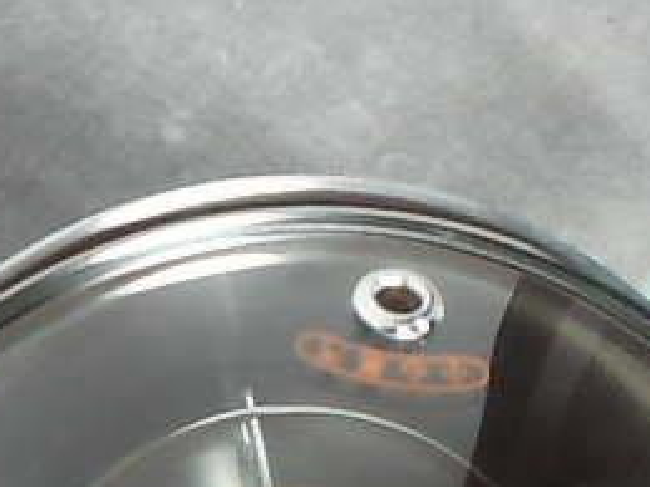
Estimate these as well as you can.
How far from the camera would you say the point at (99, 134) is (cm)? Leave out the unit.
33.8

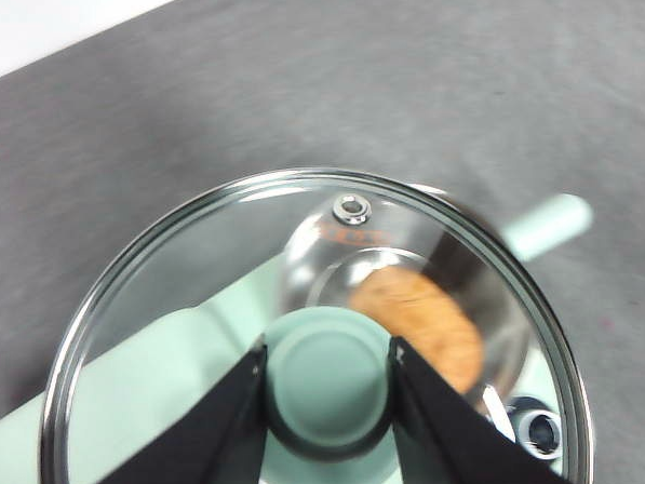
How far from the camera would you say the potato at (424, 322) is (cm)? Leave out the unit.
17.0

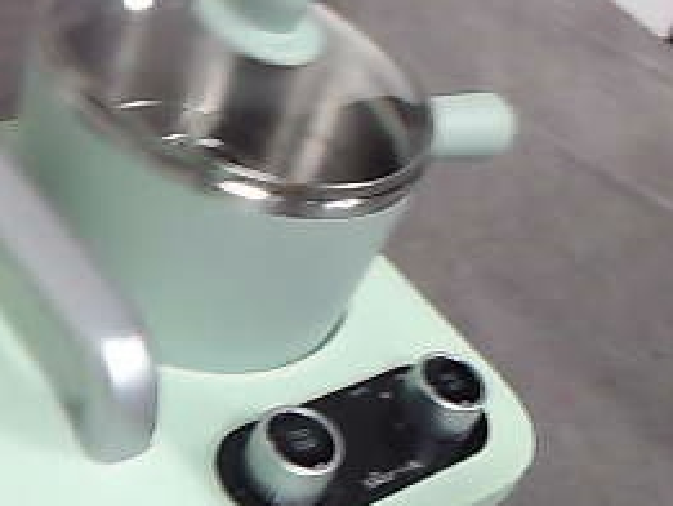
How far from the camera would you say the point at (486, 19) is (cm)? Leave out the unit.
95.3

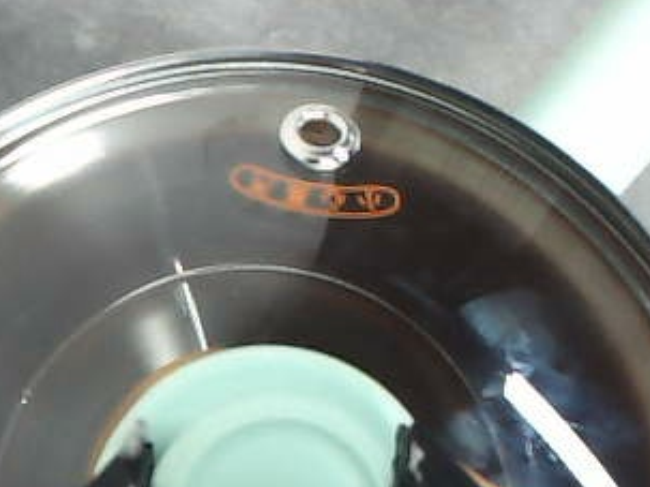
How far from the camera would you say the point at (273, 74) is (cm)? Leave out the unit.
16.8

